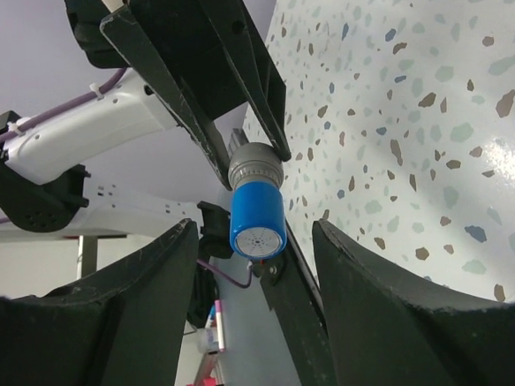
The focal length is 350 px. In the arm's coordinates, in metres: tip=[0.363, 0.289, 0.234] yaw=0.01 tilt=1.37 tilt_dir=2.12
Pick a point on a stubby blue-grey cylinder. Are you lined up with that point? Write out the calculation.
Stubby blue-grey cylinder: at (257, 235)
Where the gripper would land if lowered vertically: right of the picture
Offset right in the picture ≈ -0.011 m
Offset up in the picture ≈ -0.007 m
Picture right, in the arm's axes = (cos(yaw), sin(yaw)) = (cos(0.01), sin(0.01)) = (1.000, 0.010)
Picture up, in the arm's axes = (-sin(yaw), cos(yaw)) = (-0.010, 1.000)
Move = offset right * picture right + offset up * picture up = -0.011 * (1.000, 0.010) + (-0.007) * (-0.010, 1.000) = (-0.011, -0.007) m
New position = tip + move = (0.363, 0.289) + (-0.011, -0.007) = (0.352, 0.282) m
Length of the move = sqrt((-0.011)^2 + (-0.007)^2) = 0.013 m
Lined up (within 0.02 m)? 0.013 < 0.02, so yes
